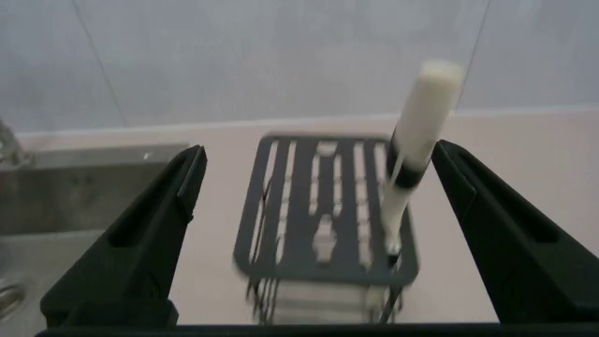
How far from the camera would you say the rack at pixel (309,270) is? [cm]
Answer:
18.0
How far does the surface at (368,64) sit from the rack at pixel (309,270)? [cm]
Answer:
54.1
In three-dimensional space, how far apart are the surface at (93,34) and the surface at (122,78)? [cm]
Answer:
8.7
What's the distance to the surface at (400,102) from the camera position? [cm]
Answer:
67.2
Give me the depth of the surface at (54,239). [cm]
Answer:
64.9
